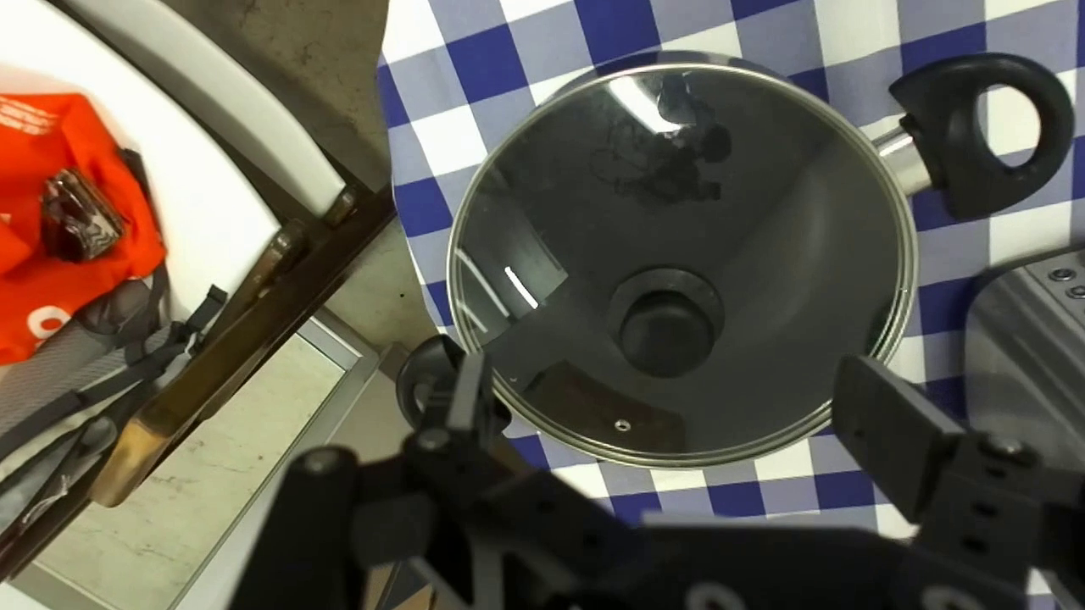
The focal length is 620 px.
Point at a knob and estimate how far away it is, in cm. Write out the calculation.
Location: (666, 335)
Opposite edges: (631, 310), (700, 364)
Apparent size = √((700 - 631)² + (364 - 310)²) = 88 px
True size ≈ 4.4 cm
Distance = focal length × true size / apparent size = 620 × 4.4 / 88 = 31.0 cm
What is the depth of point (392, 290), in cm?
145.7
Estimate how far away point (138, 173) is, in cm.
71.9
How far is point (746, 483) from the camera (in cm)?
52.3
